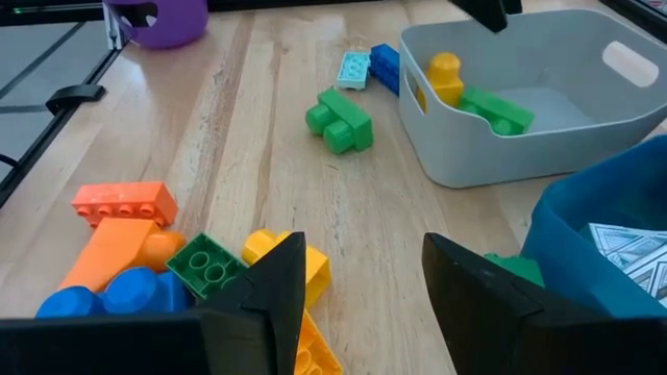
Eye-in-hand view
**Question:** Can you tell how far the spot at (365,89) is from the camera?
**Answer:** 15.2 in

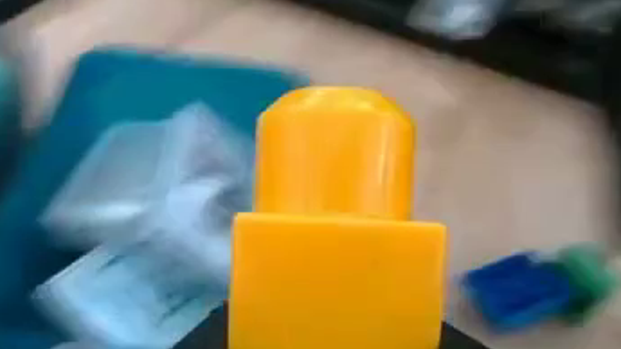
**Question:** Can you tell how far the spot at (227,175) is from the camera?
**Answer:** 10.9 in

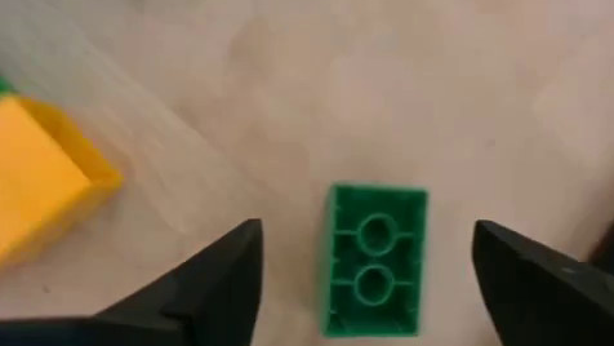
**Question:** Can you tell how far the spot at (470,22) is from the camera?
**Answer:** 6.3 in

